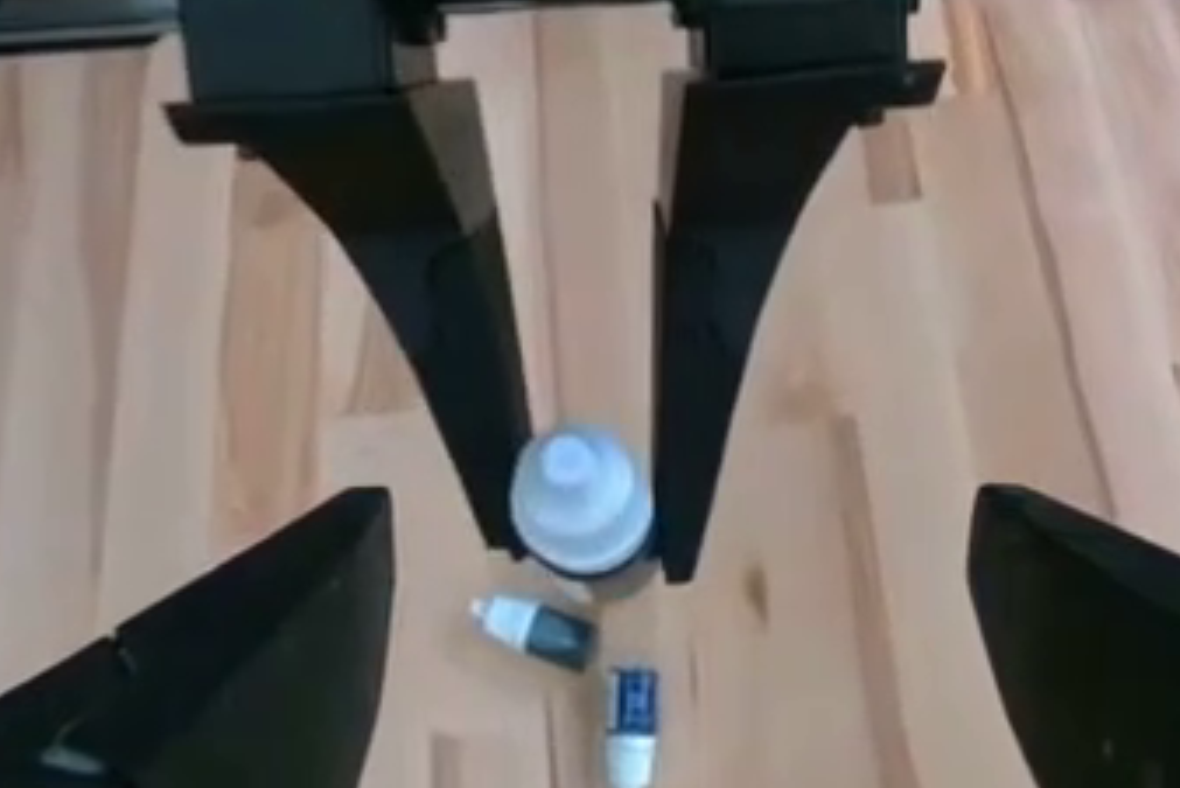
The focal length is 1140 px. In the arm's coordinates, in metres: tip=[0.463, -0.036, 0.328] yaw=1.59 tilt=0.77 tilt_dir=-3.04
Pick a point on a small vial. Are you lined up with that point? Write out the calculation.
Small vial: at (632, 705)
Going straight down, the gripper lands at: (706, 771)
Offset right in the picture ≈ -0.026 m
Offset up in the picture ≈ 0.021 m
Picture right, in the arm's axes = (cos(yaw), sin(yaw)) = (cos(1.59), sin(1.59)) = (-0.019, 1.000)
Picture up, in the arm's axes = (-sin(yaw), cos(yaw)) = (-1.000, -0.019)
Move = offset right × picture right + offset up × picture up = -0.026 × (-0.019, 1.000) + 0.021 × (-1.000, -0.019) = (-0.021, -0.026) m
Goal = tip + move = (0.463, -0.036) + (-0.021, -0.026) = (0.442, -0.062) m
Distance to move = √((-0.021)² + (-0.026)²) = 0.033 m
Lined up (within 0.02 m)? 0.033 ≥ 0.02, so no
